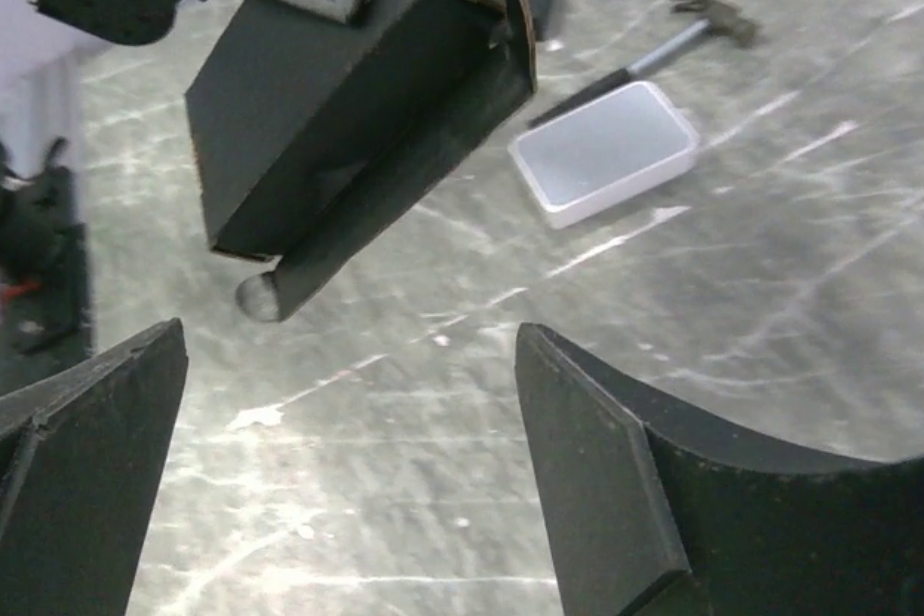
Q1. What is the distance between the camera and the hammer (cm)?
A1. 45.5 centimeters

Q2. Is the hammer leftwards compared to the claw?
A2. nope

